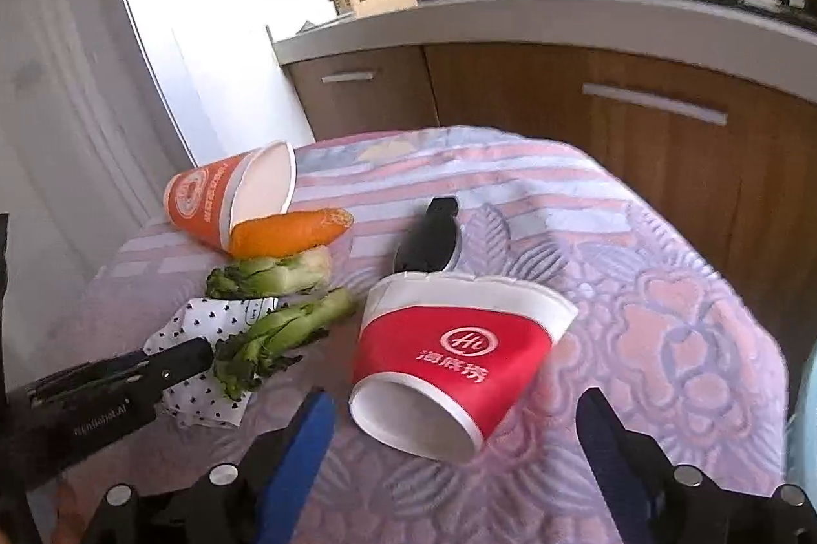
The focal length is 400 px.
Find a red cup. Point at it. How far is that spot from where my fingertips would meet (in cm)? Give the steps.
Where the fingertips would meet: at (462, 406), depth ≈ 12.9 cm
Red cup: at (450, 347), depth ≈ 13.9 cm
Forward = object depth - fingertip depth = 13.9 - 12.9 = 1.0 cm
Right of the fingertips ≈ -0.4 cm
Down from the fingertips ≈ -1.9 cm
Distance = √(forward² + right² + down²) = √(1.0² + (-0.4)² + (-1.9)²) = 2.2 cm
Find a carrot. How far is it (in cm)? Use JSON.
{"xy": [289, 233], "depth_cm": 22.6}
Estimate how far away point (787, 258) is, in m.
0.298
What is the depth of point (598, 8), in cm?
26.4
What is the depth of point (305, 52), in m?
0.570
